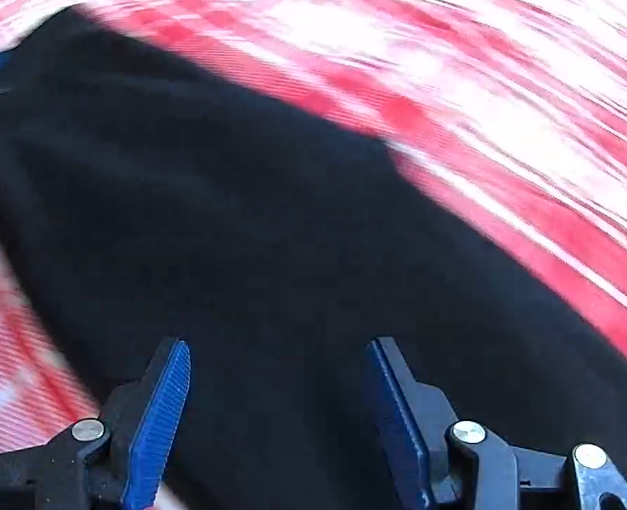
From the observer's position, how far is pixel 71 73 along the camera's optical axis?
21.7cm

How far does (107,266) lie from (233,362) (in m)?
0.070

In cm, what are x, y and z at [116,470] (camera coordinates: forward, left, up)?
(6.7, 3.5, -4.1)

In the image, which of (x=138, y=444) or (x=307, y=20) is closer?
(x=138, y=444)

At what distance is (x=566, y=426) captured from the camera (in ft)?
0.466

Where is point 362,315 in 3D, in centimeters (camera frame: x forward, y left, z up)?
(16.5, -1.9, -2.3)

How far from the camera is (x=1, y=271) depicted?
6.97 inches

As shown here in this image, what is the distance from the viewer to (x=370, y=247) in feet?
0.580

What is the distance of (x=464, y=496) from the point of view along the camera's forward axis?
6.3cm

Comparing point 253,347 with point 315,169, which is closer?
point 253,347

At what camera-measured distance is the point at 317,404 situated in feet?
0.493

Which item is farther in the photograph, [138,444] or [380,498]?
[380,498]

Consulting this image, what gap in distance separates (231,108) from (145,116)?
48mm

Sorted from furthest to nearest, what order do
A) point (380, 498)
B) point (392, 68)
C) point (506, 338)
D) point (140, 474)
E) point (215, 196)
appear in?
point (392, 68) > point (215, 196) > point (506, 338) > point (380, 498) > point (140, 474)

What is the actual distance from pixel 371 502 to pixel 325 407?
0.039 m

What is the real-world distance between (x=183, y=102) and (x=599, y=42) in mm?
472

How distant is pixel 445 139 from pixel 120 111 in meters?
0.186

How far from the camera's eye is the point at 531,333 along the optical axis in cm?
15.6

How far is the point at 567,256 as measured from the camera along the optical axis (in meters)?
0.203

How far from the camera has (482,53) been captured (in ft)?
1.007

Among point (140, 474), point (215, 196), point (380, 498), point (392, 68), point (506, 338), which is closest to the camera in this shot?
point (140, 474)

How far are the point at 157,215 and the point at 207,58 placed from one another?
0.133 metres

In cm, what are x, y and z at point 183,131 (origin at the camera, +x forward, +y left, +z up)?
(20.8, 6.6, 6.3)
